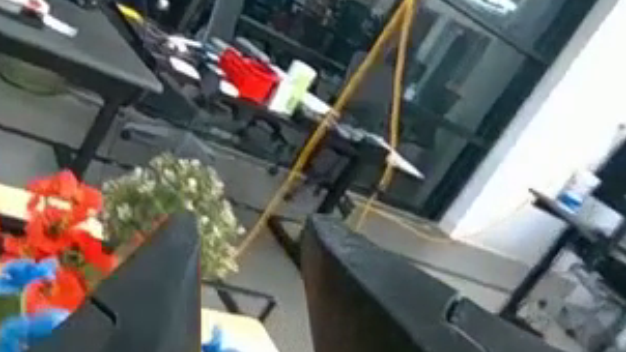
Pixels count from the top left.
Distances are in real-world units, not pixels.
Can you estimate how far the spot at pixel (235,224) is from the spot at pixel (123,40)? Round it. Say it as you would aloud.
Three feet.
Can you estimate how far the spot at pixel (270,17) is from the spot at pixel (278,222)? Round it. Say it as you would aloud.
Four feet.
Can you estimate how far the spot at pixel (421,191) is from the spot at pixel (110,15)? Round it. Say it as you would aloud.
Fourteen feet.
